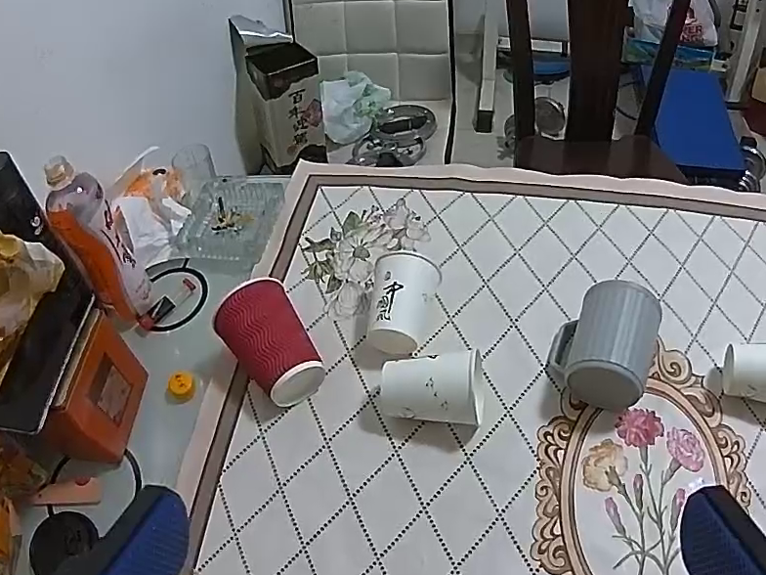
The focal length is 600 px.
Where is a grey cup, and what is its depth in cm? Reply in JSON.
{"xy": [602, 354], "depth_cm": 53.9}
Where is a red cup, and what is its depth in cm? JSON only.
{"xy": [260, 328], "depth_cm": 57.6}
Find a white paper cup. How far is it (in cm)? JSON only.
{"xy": [759, 373], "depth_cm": 54.2}
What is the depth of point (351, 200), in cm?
79.5
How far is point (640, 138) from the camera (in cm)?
142.8
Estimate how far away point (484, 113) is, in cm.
214.8
